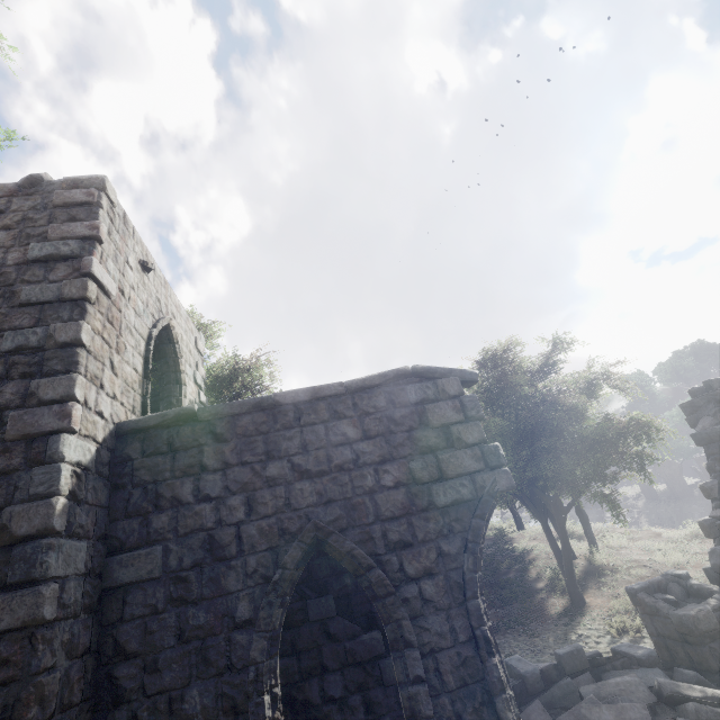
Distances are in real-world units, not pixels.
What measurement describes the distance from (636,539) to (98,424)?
24.0 m

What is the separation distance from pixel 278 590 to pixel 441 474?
2.86 metres

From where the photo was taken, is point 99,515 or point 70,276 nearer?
point 99,515

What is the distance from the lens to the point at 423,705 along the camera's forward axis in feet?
14.4

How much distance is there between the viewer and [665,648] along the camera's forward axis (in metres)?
7.93

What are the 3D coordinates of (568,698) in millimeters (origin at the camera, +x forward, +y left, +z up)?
(6613, -3834, -6210)

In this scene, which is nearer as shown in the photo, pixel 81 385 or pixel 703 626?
pixel 81 385

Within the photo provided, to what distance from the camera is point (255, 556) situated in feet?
16.5

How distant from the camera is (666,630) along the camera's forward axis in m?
7.82

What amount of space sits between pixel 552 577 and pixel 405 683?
14.3 meters

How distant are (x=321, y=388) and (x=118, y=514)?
11.3 ft

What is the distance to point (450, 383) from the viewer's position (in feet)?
21.1

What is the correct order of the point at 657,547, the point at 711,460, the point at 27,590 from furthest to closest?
1. the point at 657,547
2. the point at 711,460
3. the point at 27,590

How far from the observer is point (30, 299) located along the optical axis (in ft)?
17.5

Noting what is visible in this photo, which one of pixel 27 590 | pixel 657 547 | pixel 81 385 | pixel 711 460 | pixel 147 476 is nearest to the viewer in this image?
pixel 27 590

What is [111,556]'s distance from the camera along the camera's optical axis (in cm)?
487

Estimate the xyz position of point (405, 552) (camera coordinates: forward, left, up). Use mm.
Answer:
(5176, -655, -2774)

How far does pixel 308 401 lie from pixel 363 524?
84.1 inches

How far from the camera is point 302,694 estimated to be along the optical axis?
655 cm

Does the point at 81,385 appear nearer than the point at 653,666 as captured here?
Yes

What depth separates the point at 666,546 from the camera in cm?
1631

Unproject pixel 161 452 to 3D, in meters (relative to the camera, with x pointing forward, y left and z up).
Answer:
(5.58, 3.08, -1.44)

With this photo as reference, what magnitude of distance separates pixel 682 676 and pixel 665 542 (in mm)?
13969
